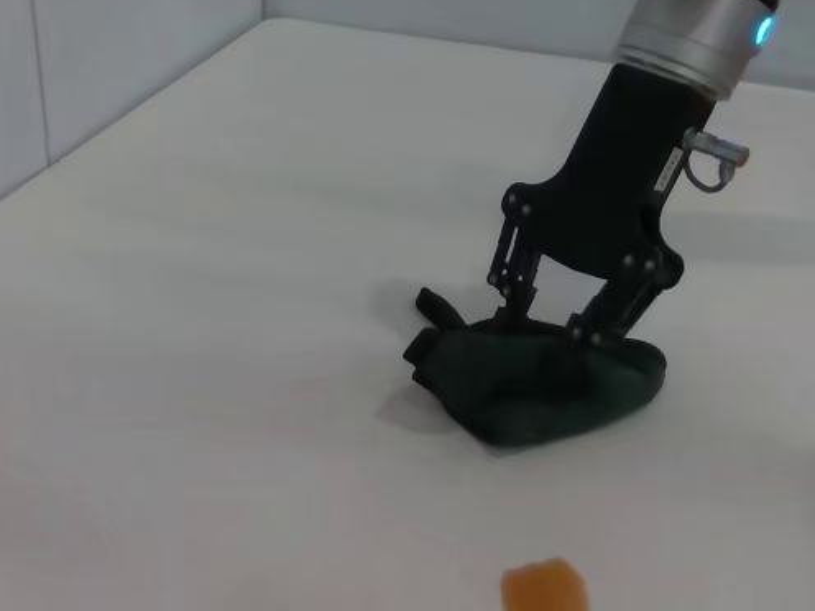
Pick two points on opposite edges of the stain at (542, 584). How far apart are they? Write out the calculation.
True size: about 3.4 cm
Opposite edges: (501, 584), (584, 584)
Apparent size = 584 - 501 = 83 px
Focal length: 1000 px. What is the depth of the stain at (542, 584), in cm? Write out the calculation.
Distance from the camera = focal length * true size / apparent size = 1000 * 3.4 / 83 = 41.0 cm
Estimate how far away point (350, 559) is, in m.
0.418
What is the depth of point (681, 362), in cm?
54.6
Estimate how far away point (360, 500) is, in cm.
44.6
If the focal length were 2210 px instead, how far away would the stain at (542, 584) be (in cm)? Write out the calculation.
Distance from the camera = focal length * true size / apparent size = 2210 * 3.4 / 83 = 90.5 cm
